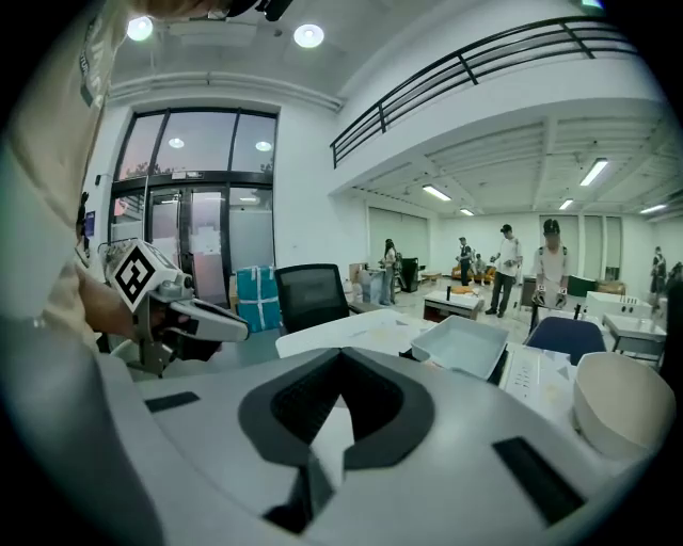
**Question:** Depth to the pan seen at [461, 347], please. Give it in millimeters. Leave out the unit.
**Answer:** 316

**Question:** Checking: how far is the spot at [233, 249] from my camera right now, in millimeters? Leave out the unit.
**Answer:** 2827

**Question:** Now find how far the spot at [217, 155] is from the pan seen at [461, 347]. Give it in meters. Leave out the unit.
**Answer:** 4.239

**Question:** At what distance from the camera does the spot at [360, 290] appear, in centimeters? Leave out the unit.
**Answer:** 385.0

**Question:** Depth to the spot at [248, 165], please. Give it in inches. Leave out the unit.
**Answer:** 106.8

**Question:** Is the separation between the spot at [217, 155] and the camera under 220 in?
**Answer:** Yes.

